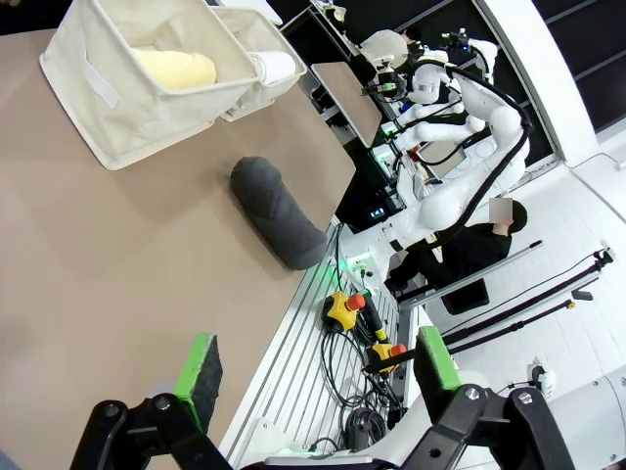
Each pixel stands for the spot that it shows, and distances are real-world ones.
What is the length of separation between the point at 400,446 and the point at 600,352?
7.825 feet

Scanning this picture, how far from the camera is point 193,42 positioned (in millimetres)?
545

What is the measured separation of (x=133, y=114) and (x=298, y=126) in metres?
0.638

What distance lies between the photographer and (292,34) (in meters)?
3.508

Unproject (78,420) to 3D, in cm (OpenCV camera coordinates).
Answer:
(-20.5, 15.8, 23.5)

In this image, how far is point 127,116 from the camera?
34.5 centimetres

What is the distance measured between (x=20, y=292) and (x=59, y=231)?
82 mm

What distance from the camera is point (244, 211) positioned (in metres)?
0.579

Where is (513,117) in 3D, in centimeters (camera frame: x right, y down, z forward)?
(52.0, -32.0, 78.0)

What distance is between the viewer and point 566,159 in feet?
11.798

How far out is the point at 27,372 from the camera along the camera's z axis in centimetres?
21.7

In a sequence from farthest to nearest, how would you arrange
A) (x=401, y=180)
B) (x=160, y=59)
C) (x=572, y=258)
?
(x=572, y=258) > (x=401, y=180) > (x=160, y=59)

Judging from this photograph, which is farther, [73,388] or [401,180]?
[401,180]

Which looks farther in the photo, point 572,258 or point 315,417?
point 572,258

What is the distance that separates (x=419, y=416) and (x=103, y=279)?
41.3 cm

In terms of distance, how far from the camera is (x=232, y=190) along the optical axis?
577 millimetres

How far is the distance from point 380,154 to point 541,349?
6.160ft

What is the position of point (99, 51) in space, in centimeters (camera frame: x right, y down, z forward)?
(-24.1, -21.4, 30.9)

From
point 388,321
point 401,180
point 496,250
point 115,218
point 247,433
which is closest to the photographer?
point 115,218

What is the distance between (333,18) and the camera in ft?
10.431

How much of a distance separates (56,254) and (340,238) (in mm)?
947

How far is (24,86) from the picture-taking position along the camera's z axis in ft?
1.003

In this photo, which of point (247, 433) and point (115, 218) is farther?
point (247, 433)
